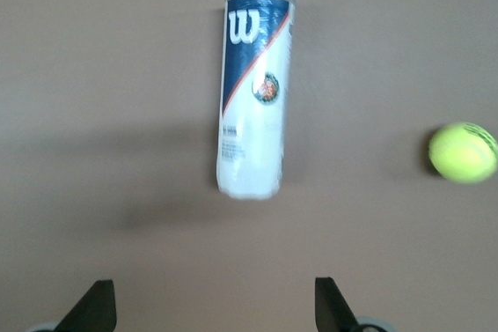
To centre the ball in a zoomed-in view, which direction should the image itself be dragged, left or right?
Left.

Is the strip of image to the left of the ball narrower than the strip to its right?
No.

